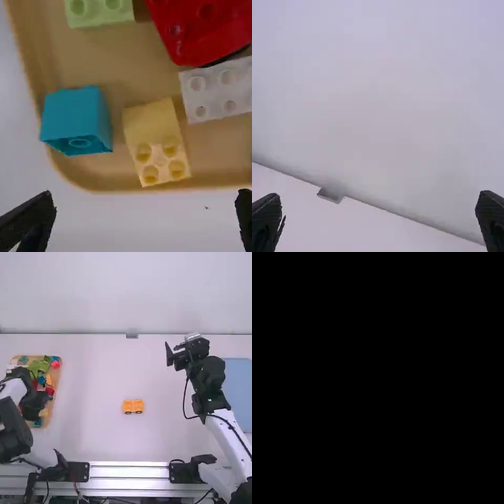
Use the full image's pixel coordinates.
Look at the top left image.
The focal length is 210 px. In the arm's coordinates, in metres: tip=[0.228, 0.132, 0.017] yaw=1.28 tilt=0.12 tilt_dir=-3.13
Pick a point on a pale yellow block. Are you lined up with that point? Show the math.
Pale yellow block: pixel (159, 141)
Spot straight below the gripper: (147, 164)
Offset right in the image ≈ 0.007 m
Offset up in the image ≈ 0.017 m
Image right, in the arm's axes = (cos(yaw), sin(yaw)) = (cos(1.28), sin(1.28)) = (0.287, 0.958)
Image up, in the arm's axes = (-sin(yaw), cos(yaw)) = (-0.958, 0.287)
Move = offset right × image right + offset up × image up = 0.007 × (0.287, 0.958) + 0.017 × (-0.958, 0.287) = (-0.014, 0.012) m
Goal = tip + move = (0.228, 0.132) + (-0.014, 0.012) = (0.214, 0.144) m
Length of the move = √((-0.014)² + 0.012²) = 0.018 m
Lined up (within 0.02 m)? 0.018 < 0.02, so yes
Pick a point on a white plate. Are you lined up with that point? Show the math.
White plate: pixel (243, 83)
Spot straight below the gripper: (147, 164)
Offset right in the image ≈ 0.051 m
Offset up in the image ≈ 0.049 m
Image right, in the arm's axes = (cos(yaw), sin(yaw)) = (cos(1.28), sin(1.28)) = (0.287, 0.958)
Image up, in the arm's axes = (-sin(yaw), cos(yaw)) = (-0.958, 0.287)
Move = offset right × image right + offset up × image up = 0.051 × (0.287, 0.958) + 0.049 × (-0.958, 0.287) = (-0.032, 0.063) m
Goal = tip + move = (0.228, 0.132) + (-0.032, 0.063) = (0.196, 0.195) m
Length of the move = √((-0.032)² + 0.063²) = 0.071 m
Lined up (within 0.02 m)? 0.071 ≥ 0.02, so no
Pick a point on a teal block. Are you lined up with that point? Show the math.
Teal block: pixel (74, 116)
Spot straight below the gripper: (147, 164)
Offset right in the image ≈ -0.040 m
Offset up in the image ≈ 0.032 m
Image right, in the arm's axes = (cos(yaw), sin(yaw)) = (cos(1.28), sin(1.28)) = (0.287, 0.958)
Image up, in the arm's axes = (-sin(yaw), cos(yaw)) = (-0.958, 0.287)
Move = offset right × image right + offset up × image up = -0.040 × (0.287, 0.958) + 0.032 × (-0.958, 0.287) = (-0.042, -0.029) m
Goal = tip + move = (0.228, 0.132) + (-0.042, -0.029) = (0.186, 0.103) m
Length of the move = √((-0.042)² + (-0.029)²) = 0.051 m
Lined up (within 0.02 m)? 0.051 ≥ 0.02, so no
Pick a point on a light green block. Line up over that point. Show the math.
Light green block: pixel (98, 8)
Spot straight below the gripper: (147, 164)
Offset right in the image ≈ -0.022 m
Offset up in the image ≈ 0.084 m
Image right, in the arm's axes = (cos(yaw), sin(yaw)) = (cos(1.28), sin(1.28)) = (0.287, 0.958)
Image up, in the arm's axes = (-sin(yaw), cos(yaw)) = (-0.958, 0.287)
Move = offset right × image right + offset up × image up = -0.022 × (0.287, 0.958) + 0.084 × (-0.958, 0.287) = (-0.087, 0.003) m
Goal = tip + move = (0.228, 0.132) + (-0.087, 0.003) = (0.141, 0.135) m
Length of the move = √((-0.087)² + 0.003²) = 0.087 m
Lined up to begin with (within 0.02 m)? 0.087 ≥ 0.02, so no
